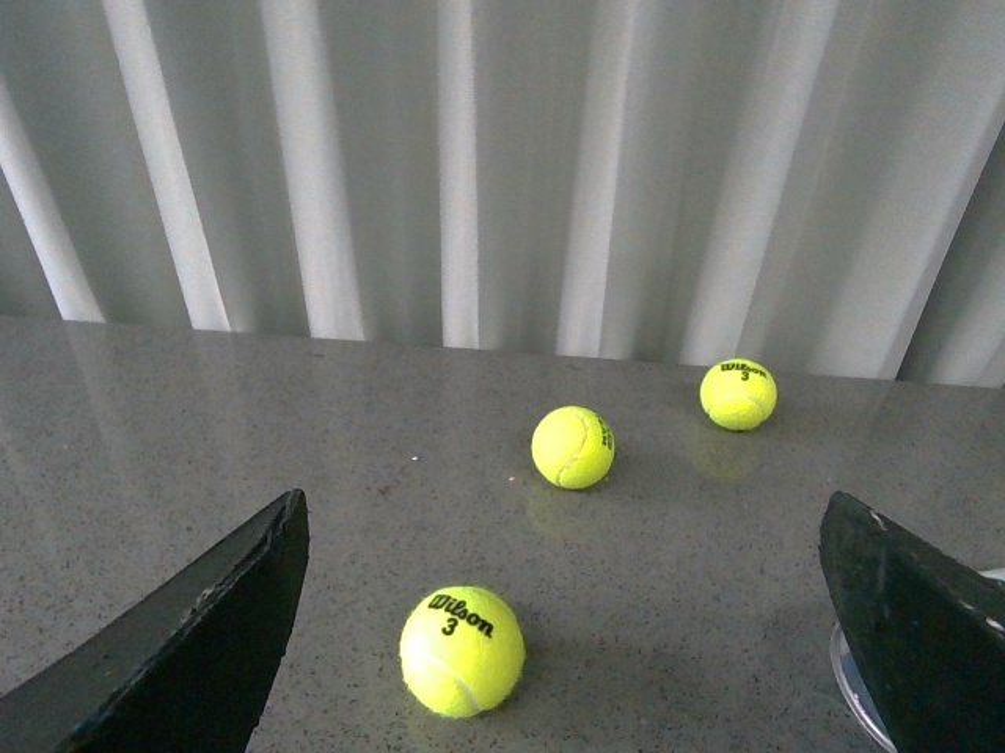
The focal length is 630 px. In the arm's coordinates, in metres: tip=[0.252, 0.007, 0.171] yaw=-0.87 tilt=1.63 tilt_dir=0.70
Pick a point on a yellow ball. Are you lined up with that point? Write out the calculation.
Yellow ball: pixel (462, 639)
Spot straight below the gripper: below the image
Gap right in the image ≈ -0.022 m
Gap up in the image ≈ 0.149 m
Image right, in the arm's axes = (cos(yaw), sin(yaw)) = (cos(-0.87), sin(-0.87)) = (0.645, -0.764)
Image up, in the arm's axes = (-sin(yaw), cos(yaw)) = (0.764, 0.645)
Move = gap right · image right + gap up · image up = -0.022 · (0.645, -0.764) + 0.149 · (0.764, 0.645) = (0.100, 0.113) m
Goal = tip + move = (0.252, 0.007) + (0.100, 0.113) = (0.352, 0.120) m
Distance to move = √(0.100² + 0.113²) = 0.151 m
Lined up (within 0.02 m)? 0.151 ≥ 0.02, so no
